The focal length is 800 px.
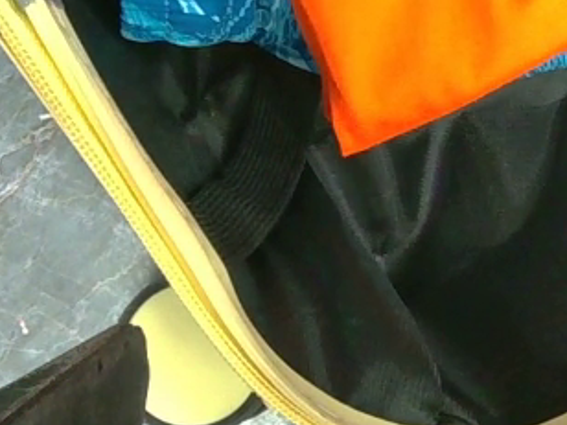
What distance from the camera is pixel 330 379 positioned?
0.222 metres

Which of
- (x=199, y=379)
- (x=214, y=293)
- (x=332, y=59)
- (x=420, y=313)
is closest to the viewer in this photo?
(x=214, y=293)

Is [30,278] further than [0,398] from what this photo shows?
Yes

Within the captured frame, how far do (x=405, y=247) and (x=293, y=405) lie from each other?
0.114 metres

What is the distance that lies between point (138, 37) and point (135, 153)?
0.070 metres

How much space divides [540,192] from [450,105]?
7.0 cm

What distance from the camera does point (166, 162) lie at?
23.7 centimetres

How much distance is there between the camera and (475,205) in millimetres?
292

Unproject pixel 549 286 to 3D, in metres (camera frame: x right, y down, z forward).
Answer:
(0.091, 0.025, 0.262)

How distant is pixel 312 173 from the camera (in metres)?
0.272

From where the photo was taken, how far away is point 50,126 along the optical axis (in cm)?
30.5

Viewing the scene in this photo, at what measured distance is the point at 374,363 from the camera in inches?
8.88

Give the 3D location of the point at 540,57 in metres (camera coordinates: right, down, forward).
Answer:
(0.077, -0.046, 0.232)

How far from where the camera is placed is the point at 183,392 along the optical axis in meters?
0.258

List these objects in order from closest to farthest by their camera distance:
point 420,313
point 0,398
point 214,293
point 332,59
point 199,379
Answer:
point 0,398
point 214,293
point 332,59
point 199,379
point 420,313

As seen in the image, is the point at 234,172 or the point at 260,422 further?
the point at 260,422

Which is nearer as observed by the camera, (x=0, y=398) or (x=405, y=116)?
(x=0, y=398)

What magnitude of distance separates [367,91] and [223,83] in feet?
0.218

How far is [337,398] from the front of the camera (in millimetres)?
218

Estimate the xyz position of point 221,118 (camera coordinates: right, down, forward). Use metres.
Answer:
(-0.020, -0.032, 0.275)

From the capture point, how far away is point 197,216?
0.221 metres

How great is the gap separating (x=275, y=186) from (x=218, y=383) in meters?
0.065

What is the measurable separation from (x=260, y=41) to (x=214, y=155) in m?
0.040
